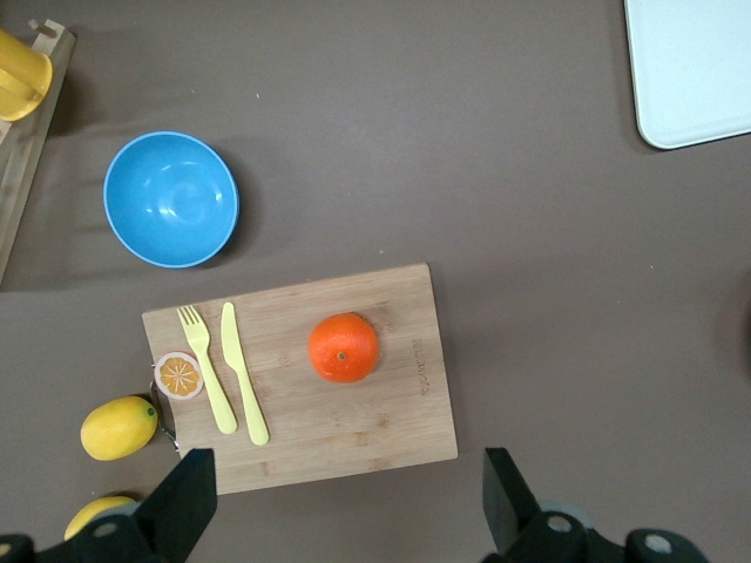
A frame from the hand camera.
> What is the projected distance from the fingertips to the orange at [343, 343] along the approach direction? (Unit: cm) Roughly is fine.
About 31 cm
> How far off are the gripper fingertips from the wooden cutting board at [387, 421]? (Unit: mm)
About 391 mm
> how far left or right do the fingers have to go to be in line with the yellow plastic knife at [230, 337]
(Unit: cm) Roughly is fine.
16 cm to the left
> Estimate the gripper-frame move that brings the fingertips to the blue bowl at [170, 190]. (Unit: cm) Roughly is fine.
22 cm to the left, then 14 cm up, then 34 cm forward
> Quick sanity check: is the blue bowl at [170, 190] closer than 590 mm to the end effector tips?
Yes
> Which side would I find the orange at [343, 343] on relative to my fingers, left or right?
Left
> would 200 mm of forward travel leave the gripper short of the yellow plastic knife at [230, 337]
Yes
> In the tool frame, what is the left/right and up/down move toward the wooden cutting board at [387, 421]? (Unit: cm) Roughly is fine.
2 cm to the right, then 13 cm down
